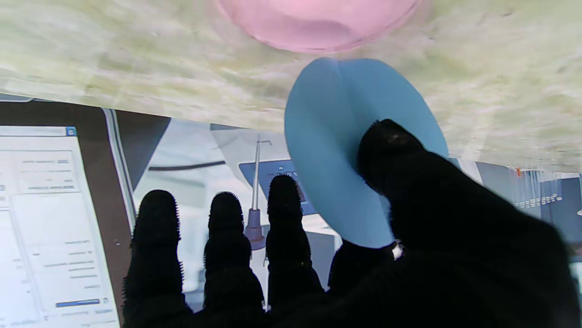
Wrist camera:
Q: Is the camera closer to the spot at [121, 264] than to the spot at [314, 56]?
A: No.
Q: What's the range from the camera to the spot at [55, 185], in inches?
A: 13 inches.
Q: Which one is farther, camera-wise: the spot at [216, 104] or the spot at [85, 158]?
A: The spot at [85, 158].
Q: is the spot at [201, 53] behind the spot at [173, 15] depth-wise
A: Yes.
Q: What is the true 3D distance from the spot at [55, 185] to the spot at [121, 264], in inches?
A: 5 inches.
